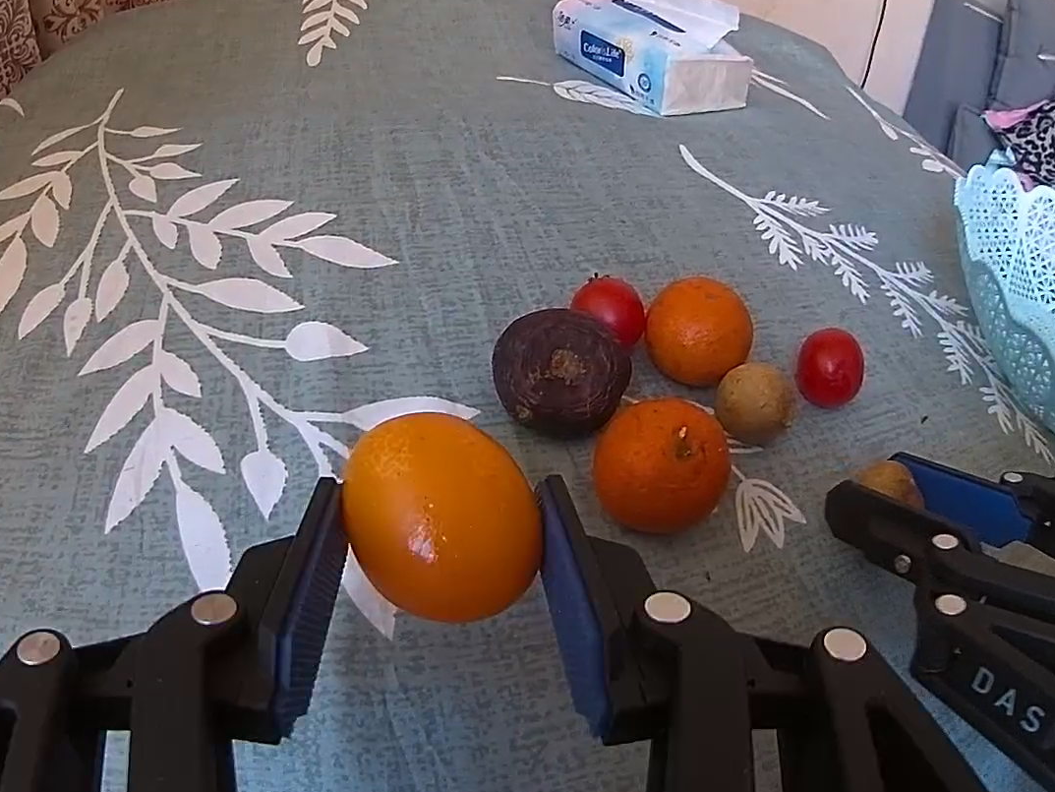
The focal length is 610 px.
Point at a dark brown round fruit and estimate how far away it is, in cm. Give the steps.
Pixel: (563, 370)
Endpoints: (530, 427), (587, 314)
Span in pixels = √((587 - 530)² + (427 - 314)²) = 127 px
Physical span ≈ 3.9 cm
Distance = focal length · physical span / span in pixels = 610 · 3.9 / 127 = 18.7 cm
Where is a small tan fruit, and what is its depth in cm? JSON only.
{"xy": [754, 401], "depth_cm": 17.2}
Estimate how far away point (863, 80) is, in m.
1.150
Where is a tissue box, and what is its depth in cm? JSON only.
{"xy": [629, 46], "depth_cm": 34.5}
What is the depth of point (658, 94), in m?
0.343
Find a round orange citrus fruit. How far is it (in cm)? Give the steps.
Pixel: (438, 504)
Endpoints: (349, 540), (533, 494)
Span in pixels = √((533 - 349)² + (540 - 494)²) = 190 px
Physical span ≈ 3.5 cm
Distance = focal length · physical span / span in pixels = 610 · 3.5 / 190 = 11.2 cm
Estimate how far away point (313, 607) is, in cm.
8.4
